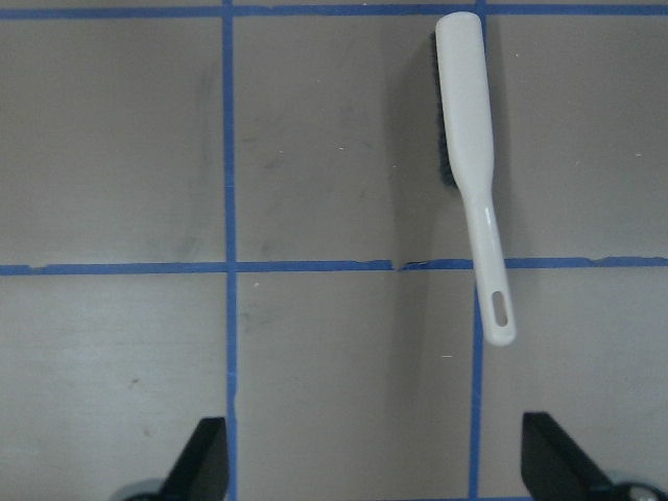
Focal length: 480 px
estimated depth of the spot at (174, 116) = 44.8 cm.
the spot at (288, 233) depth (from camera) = 45.8 cm.
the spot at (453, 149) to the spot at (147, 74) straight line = 28.7 cm.
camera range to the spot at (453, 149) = 40.6 cm.
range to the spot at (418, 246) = 46.3 cm.
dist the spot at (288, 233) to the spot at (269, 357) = 12.1 cm.
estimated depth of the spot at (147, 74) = 44.5 cm.
